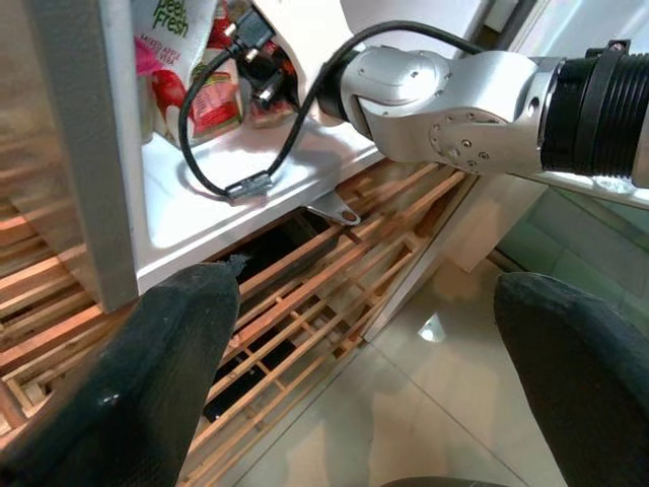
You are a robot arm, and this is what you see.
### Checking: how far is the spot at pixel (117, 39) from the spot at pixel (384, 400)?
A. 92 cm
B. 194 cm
A

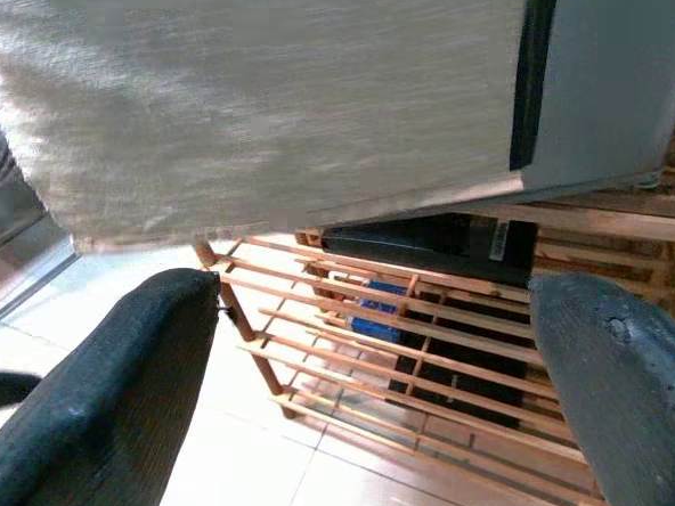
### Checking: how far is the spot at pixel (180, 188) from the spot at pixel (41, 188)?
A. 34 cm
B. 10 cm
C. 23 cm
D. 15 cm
B

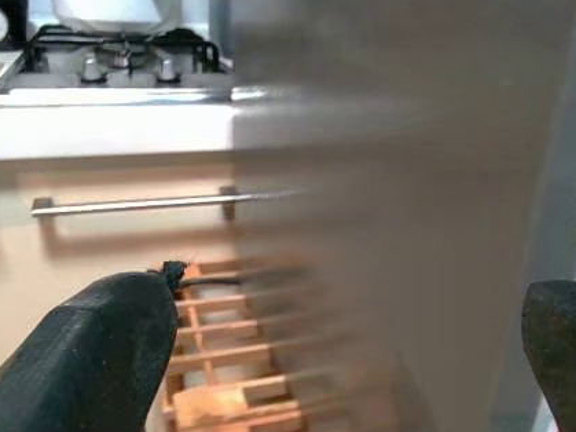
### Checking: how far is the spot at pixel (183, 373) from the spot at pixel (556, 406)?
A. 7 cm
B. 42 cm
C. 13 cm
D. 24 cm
B

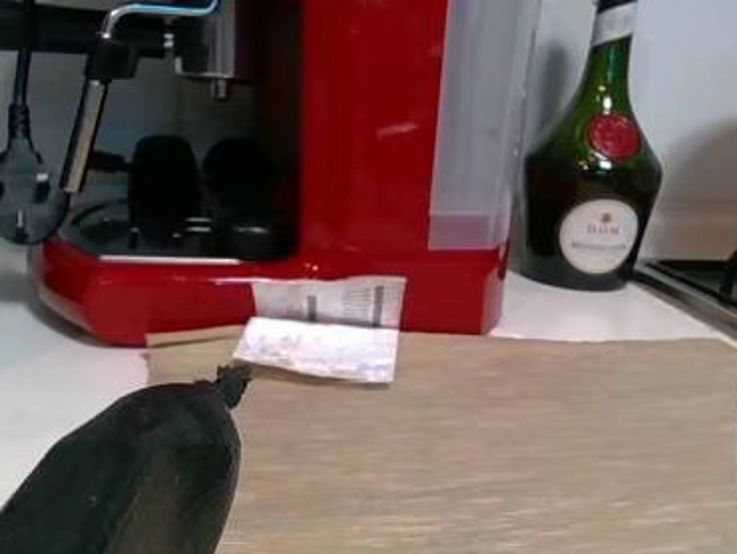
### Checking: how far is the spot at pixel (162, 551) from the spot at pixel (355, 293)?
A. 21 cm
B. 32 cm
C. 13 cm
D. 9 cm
B

